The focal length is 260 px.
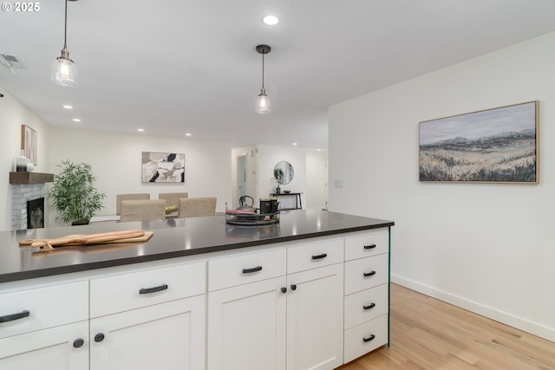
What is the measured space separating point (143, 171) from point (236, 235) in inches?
238

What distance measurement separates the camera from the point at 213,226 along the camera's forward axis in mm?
1735

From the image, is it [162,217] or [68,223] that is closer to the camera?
[162,217]

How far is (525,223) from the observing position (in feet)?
7.02

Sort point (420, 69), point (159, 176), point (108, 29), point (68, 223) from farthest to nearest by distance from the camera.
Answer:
1. point (159, 176)
2. point (68, 223)
3. point (420, 69)
4. point (108, 29)

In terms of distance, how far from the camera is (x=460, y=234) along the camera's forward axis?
8.35ft

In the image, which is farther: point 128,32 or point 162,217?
point 162,217

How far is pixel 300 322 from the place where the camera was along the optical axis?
4.87ft

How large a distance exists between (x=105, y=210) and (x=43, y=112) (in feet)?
8.37

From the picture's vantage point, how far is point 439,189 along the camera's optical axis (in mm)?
2711

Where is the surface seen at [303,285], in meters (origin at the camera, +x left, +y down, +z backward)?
(-0.15, 0.58, -1.50)

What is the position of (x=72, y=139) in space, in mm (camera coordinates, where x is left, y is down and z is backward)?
(4586, -1008, -5867)

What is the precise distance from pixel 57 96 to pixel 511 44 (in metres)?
5.10

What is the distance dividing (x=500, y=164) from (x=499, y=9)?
46.9 inches

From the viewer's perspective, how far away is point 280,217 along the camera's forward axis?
7.13 ft

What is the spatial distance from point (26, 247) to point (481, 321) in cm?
323

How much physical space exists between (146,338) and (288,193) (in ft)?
24.9

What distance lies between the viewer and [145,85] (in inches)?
123

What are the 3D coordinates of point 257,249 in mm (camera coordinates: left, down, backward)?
(106, 338, -1362)

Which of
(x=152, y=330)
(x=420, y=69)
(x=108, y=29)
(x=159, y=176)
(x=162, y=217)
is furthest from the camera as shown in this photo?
(x=159, y=176)

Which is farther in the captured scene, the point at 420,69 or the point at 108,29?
the point at 420,69

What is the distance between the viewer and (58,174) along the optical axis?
5766 millimetres

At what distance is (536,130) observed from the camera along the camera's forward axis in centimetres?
204
